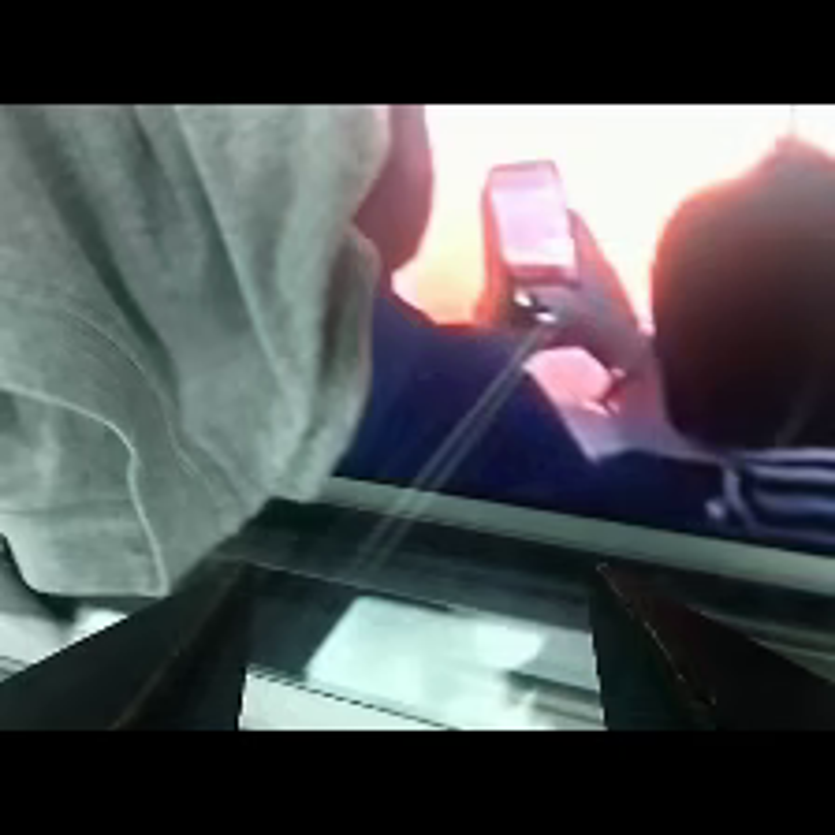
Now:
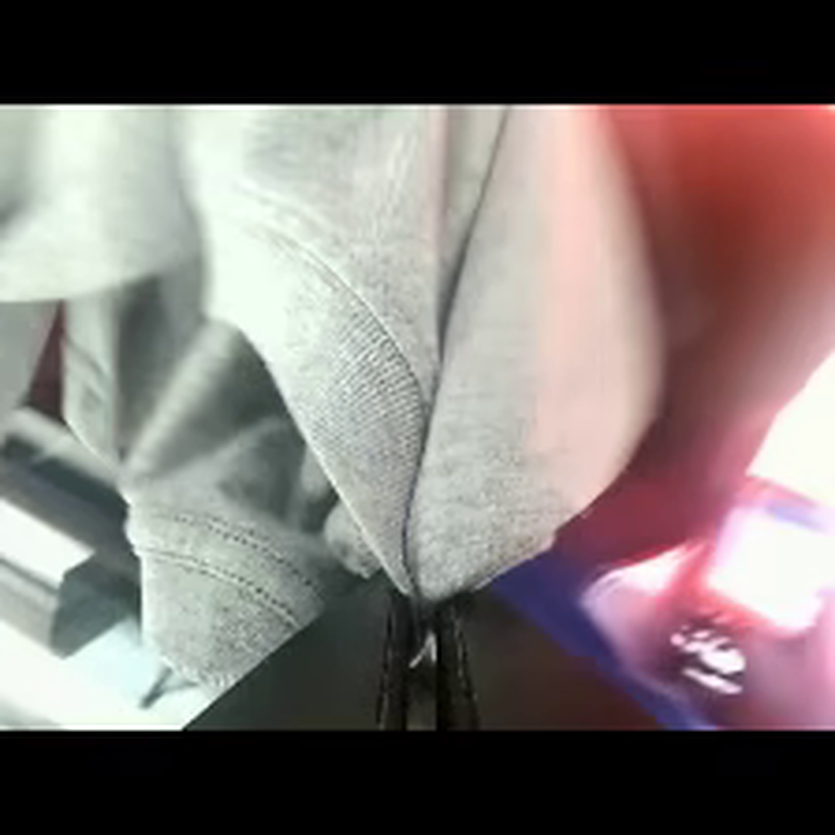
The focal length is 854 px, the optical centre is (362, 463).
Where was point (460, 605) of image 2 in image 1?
on the gripper
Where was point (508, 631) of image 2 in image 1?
on the gripper
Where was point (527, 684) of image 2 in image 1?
on the gripper
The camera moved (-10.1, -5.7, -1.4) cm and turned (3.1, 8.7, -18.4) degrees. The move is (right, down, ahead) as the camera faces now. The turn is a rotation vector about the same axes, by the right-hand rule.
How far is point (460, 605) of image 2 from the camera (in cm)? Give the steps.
Match in image 1: it moves with the camera, so can't triangulate
Depth: about 14.4 cm
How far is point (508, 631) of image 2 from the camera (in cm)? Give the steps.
Match in image 1: it moves with the camera, so can't triangulate
Depth: about 13.0 cm
